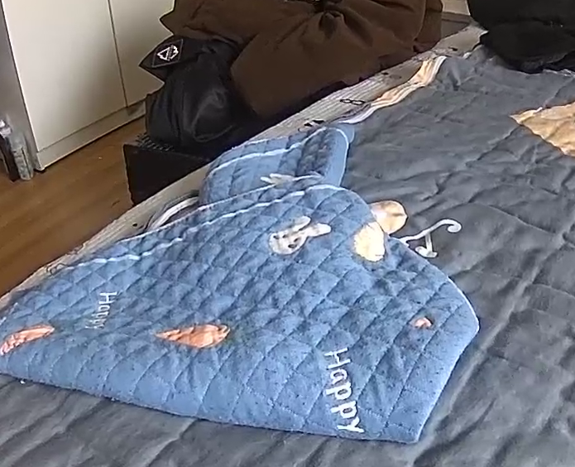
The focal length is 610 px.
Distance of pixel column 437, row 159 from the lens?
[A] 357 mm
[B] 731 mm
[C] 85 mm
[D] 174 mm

B

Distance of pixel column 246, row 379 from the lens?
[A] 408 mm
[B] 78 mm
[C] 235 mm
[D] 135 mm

A

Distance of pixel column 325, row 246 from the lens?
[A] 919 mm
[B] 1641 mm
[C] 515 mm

C

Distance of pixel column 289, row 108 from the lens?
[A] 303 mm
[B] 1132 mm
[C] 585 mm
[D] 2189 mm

B

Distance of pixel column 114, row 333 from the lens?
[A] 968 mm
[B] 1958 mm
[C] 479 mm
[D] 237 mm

C

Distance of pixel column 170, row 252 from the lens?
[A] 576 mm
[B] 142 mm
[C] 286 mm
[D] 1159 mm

A

